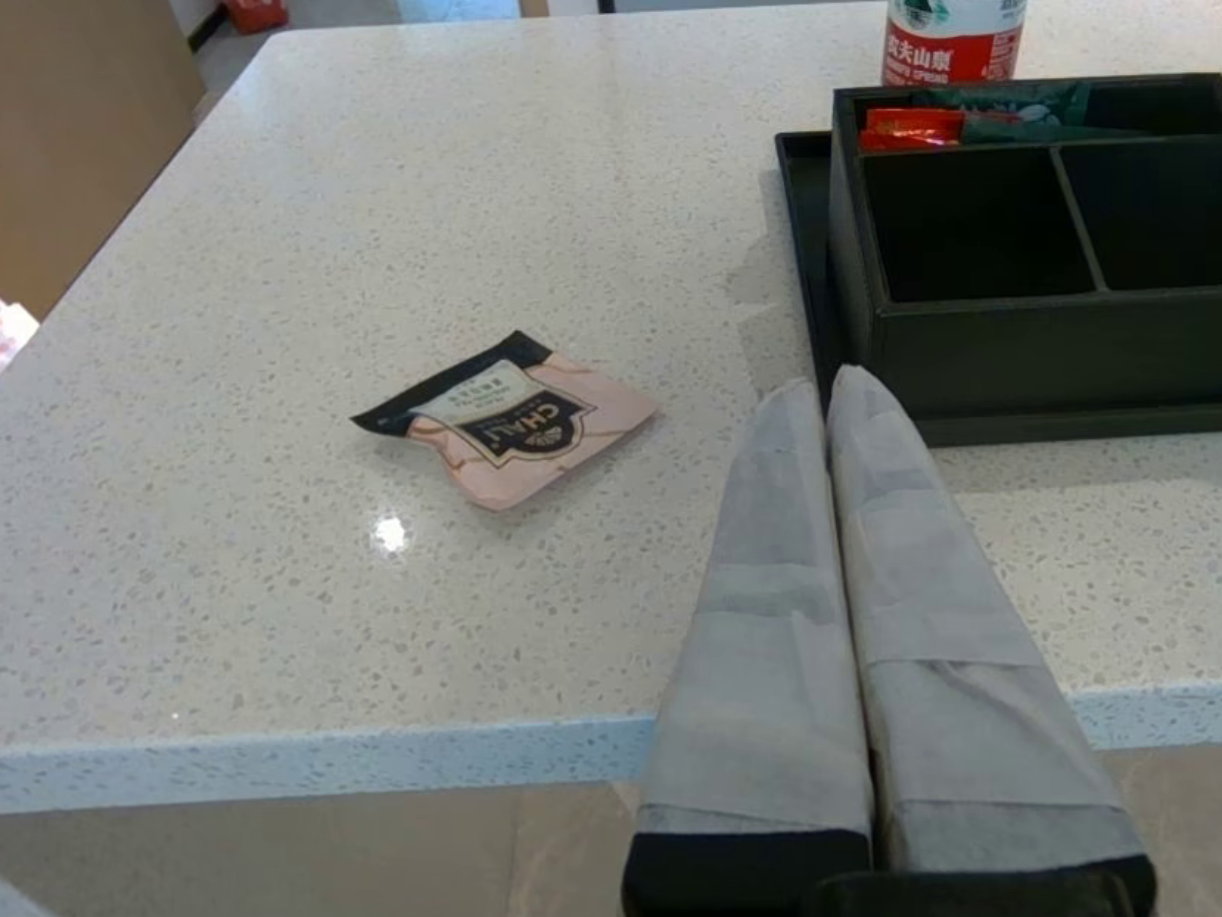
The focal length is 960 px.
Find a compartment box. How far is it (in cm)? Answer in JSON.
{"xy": [1070, 273], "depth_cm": 34.8}
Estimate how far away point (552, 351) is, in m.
0.421
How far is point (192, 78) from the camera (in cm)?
247.3
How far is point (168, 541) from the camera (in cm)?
35.3
